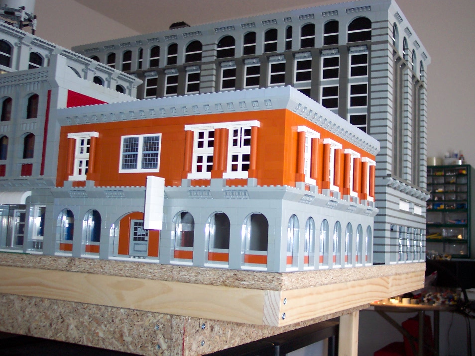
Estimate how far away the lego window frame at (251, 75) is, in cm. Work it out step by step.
Edge pixels: (252, 58), (252, 87)
Real size ~ 6.0 cm
Apparent size = 87 - 58 = 29 px
Focal length ~ 570 px
Distance from the camera = focal length * real size / apparent size = 570 * 6.0 / 29 = 117.9 cm
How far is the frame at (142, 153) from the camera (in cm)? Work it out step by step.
Edge pixels: (120, 153), (160, 153)
Real size ~ 5.0 cm
Apparent size = 160 - 120 = 40 px
Distance from the camera = focal length * real size / apparent size = 570 * 5.0 / 40 = 71.2 cm
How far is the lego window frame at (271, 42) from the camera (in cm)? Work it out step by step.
Edge pixels: (271, 28), (270, 52)
Real size ~ 4.7 cm
Apparent size = sqrt((271 - 270)**2 + (52 - 28)**2) = 24 px
Distance from the camera = focal length * real size / apparent size = 570 * 4.7 / 24 = 111.6 cm
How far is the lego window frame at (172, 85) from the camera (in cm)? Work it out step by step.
Edge pixels: (171, 71), (170, 95)
Real size ~ 5.4 cm
Apparent size = sqrt((171 - 170)**2 + (95 - 71)**2) = 24 px
Distance from the camera = focal length * real size / apparent size = 570 * 5.4 / 24 = 128.2 cm
